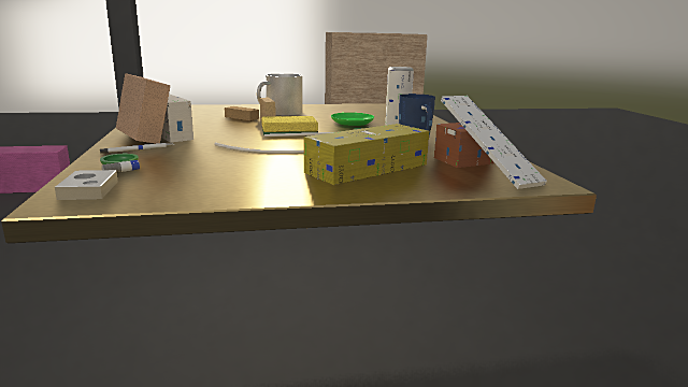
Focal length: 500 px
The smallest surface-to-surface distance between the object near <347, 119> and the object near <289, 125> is 61 mm.
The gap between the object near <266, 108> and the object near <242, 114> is 15 mm.
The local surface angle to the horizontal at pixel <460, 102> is 26°.
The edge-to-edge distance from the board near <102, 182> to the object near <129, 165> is 33 mm.
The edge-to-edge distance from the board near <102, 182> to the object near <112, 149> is 164 mm.
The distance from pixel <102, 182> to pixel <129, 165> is 108 mm.
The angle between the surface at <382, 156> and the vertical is 0°.
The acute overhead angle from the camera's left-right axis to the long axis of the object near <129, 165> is 38°.
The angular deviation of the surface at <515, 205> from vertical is 0°.
